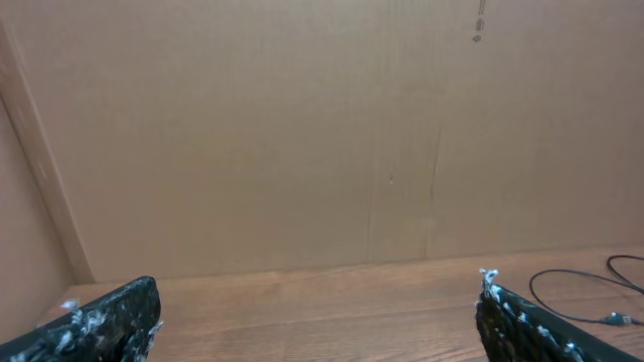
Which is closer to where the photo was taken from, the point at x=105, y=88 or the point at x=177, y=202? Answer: The point at x=105, y=88.
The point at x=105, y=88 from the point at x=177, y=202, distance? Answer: 264 mm.
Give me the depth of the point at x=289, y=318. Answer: 671 mm.
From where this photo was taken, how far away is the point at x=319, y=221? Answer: 769 mm.
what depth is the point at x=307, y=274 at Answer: 793 mm.
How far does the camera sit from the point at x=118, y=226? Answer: 736 mm.
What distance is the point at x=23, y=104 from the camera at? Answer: 621 mm.
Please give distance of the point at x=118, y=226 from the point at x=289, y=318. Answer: 439 mm.
